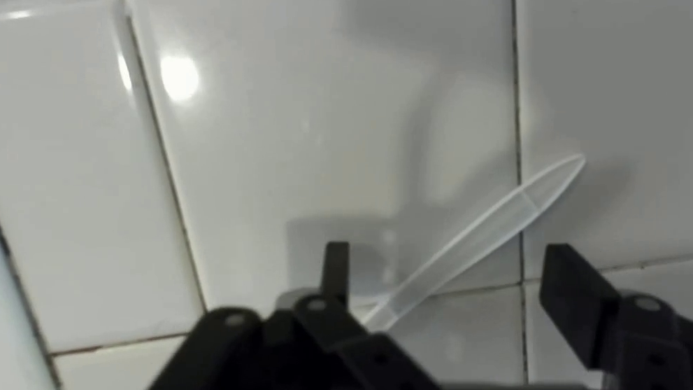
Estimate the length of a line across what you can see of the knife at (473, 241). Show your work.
Physical span ≈ 1.3 cm
Edge pixels: (464, 229), (485, 257)
Span in the image = √((485 − 464)² + (257 − 229)²) = 35 px
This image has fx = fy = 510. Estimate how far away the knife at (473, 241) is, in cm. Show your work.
Distance from the camera = focal length × physical span ÷ span in the image = 510 × 1.3 ÷ 35 = 18.9 cm
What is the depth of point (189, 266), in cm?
17.0
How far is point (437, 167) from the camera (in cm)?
16.5
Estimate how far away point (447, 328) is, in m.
0.184
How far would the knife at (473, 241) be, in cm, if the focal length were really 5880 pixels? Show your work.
Distance from the camera = focal length × physical span ÷ span in the image = 5880 × 1.3 ÷ 35 = 218.4 cm
